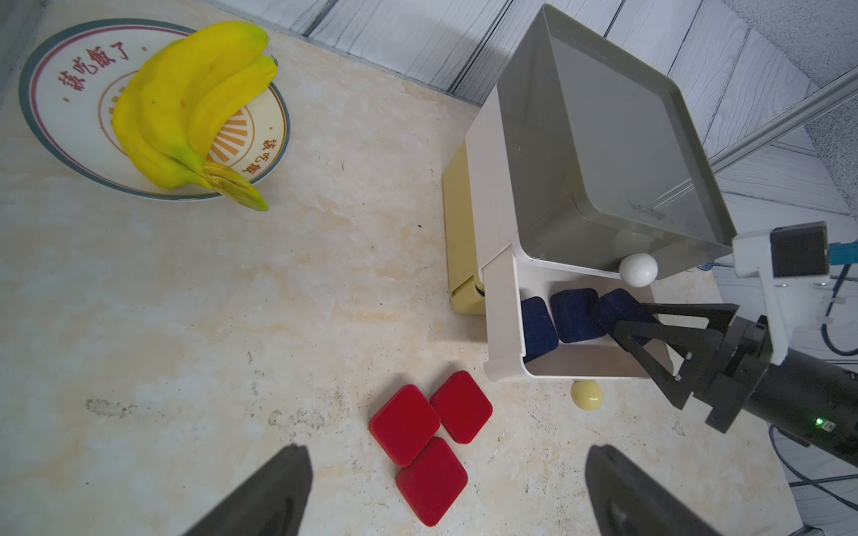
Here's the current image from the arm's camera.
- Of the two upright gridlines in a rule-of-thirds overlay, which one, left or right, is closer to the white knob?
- Right.
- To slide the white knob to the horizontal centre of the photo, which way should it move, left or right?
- Left.
